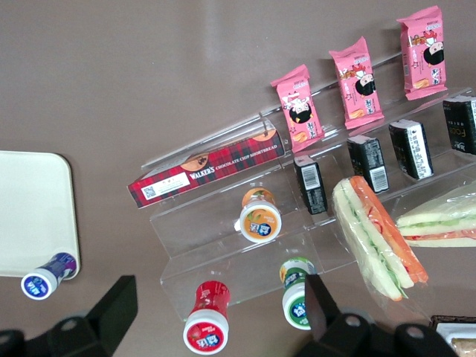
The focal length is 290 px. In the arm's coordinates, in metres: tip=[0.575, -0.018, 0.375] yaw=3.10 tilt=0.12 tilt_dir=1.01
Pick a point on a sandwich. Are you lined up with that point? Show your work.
Sandwich: at (389, 265)
Spot straight below the gripper: (248, 160)
Gap right in the image ≈ 0.159 m
Gap up in the image ≈ -0.078 m
Image right, in the arm's axes = (cos(yaw), sin(yaw)) = (cos(3.10), sin(3.10)) = (-0.999, 0.042)
Image up, in the arm's axes = (-sin(yaw), cos(yaw)) = (-0.042, -0.999)
Move = gap right * image right + gap up * image up = 0.159 * (-0.999, 0.042) + (-0.078) * (-0.042, -0.999) = (-0.156, 0.085) m
Goal = tip + move = (0.575, -0.018) + (-0.156, 0.085) = (0.419, 0.067) m
Distance to move = sqrt((-0.156)^2 + 0.085^2) = 0.178 m
Lined up (within 0.02 m)? 0.178 >= 0.02, so no
